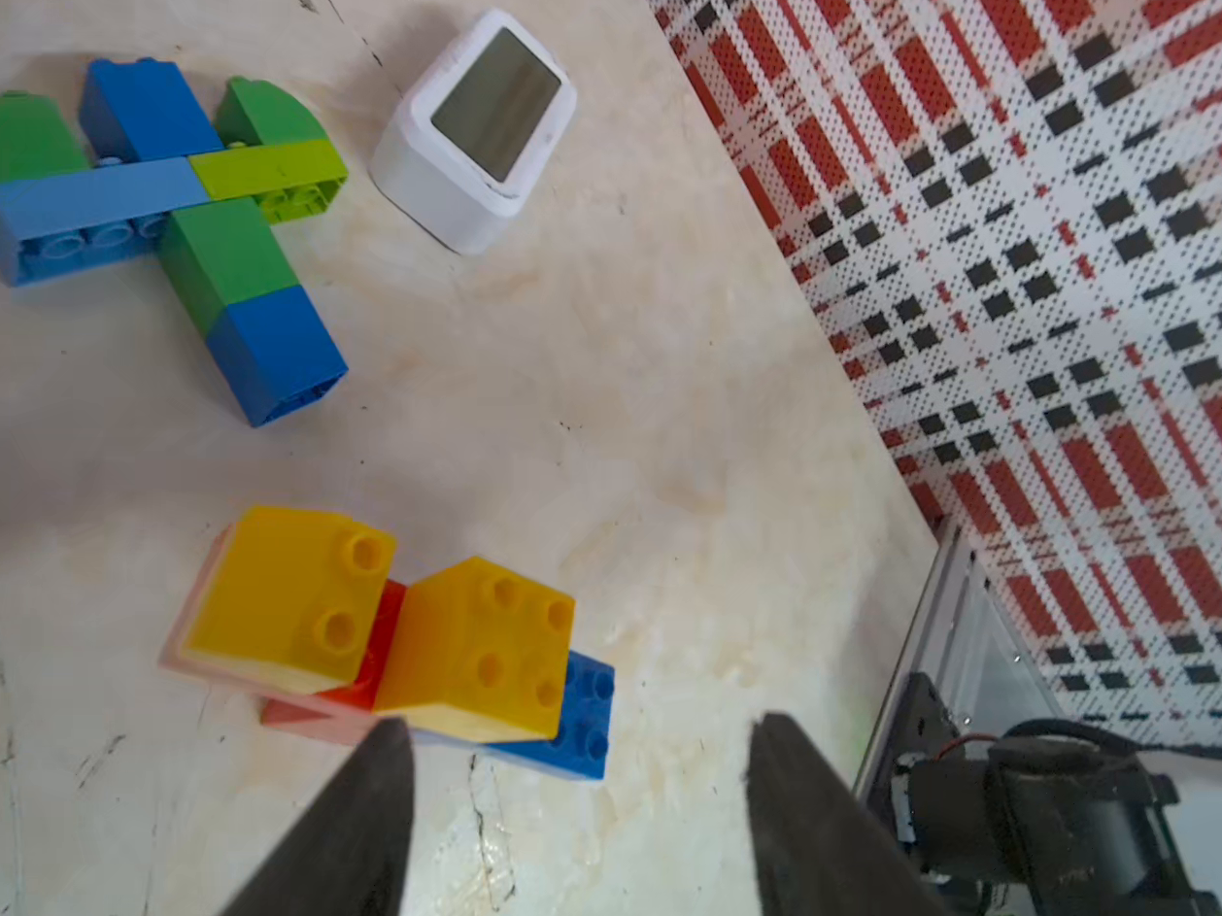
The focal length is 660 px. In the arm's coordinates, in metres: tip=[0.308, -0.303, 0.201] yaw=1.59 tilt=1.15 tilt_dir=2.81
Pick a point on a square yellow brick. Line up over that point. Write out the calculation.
Square yellow brick: at (483, 629)
Spot straight below the gripper: (244, 793)
Gap right in the picture ≈ 0.012 m
Gap up in the picture ≈ 0.028 m
Picture right, in the arm's axes = (cos(yaw), sin(yaw)) = (cos(1.59), sin(1.59)) = (-0.019, 1.000)
Picture up, in the arm's axes = (-sin(yaw), cos(yaw)) = (-1.000, -0.019)
Move = gap right × picture right + gap up × picture up = 0.012 × (-0.019, 1.000) + 0.028 × (-1.000, -0.019) = (-0.028, 0.011) m
Goal = tip + move = (0.308, -0.303) + (-0.028, 0.011) = (0.280, -0.292) m
Length of the move = √((-0.028)² + 0.011²) = 0.030 m
Lined up already (within 0.02 m)? 0.030 ≥ 0.02, so no
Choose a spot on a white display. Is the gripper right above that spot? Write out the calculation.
White display: at (476, 128)
Spot straight below the gripper: (244, 793)
Gap right in the picture ≈ 0.028 m
Gap up in the picture ≈ 0.281 m
Picture right, in the arm's axes = (cos(yaw), sin(yaw)) = (cos(1.59), sin(1.59)) = (-0.019, 1.000)
Picture up, in the arm's axes = (-sin(yaw), cos(yaw)) = (-1.000, -0.019)
Move = gap right × picture right + gap up × picture up = 0.028 × (-0.019, 1.000) + 0.281 × (-1.000, -0.019) = (-0.282, 0.023) m
Goal = tip + move = (0.308, -0.303) + (-0.282, 0.023) = (0.026, -0.280) m
Length of the move = √((-0.282)² + 0.023²) = 0.283 m
Lined up (within 0.02 m)? 0.283 ≥ 0.02, so no
